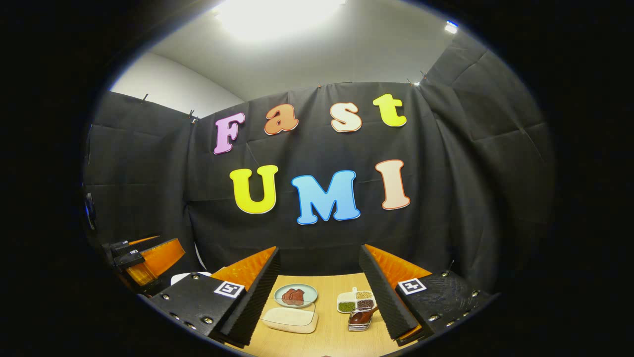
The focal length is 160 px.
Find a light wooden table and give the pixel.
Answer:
(327, 337)

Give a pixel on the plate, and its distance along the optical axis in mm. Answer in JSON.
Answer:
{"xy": [295, 295], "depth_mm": 551}

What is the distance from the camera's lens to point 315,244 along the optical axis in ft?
2.703

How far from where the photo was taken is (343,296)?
512 mm

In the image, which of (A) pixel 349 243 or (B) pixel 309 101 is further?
(B) pixel 309 101

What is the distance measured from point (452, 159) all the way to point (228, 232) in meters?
1.482

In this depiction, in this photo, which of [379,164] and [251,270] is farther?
[379,164]

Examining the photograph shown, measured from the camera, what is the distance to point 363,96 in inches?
35.92

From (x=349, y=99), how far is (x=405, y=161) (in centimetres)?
57.6

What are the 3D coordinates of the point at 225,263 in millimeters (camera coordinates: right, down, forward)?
(-651, 650, 829)

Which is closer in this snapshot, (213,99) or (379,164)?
(379,164)

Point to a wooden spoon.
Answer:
[360,321]

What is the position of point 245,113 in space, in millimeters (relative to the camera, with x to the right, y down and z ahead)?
(-517, -554, 957)

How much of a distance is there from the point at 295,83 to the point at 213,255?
8.510ft

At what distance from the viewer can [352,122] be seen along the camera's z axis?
89.2 centimetres

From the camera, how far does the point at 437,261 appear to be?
2.225ft

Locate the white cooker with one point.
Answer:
(175, 279)

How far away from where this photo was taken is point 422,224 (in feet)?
2.484

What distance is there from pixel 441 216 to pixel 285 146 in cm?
106.5

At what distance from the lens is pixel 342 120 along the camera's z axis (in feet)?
2.947

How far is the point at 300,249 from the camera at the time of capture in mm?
828

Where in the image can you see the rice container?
[290,319]
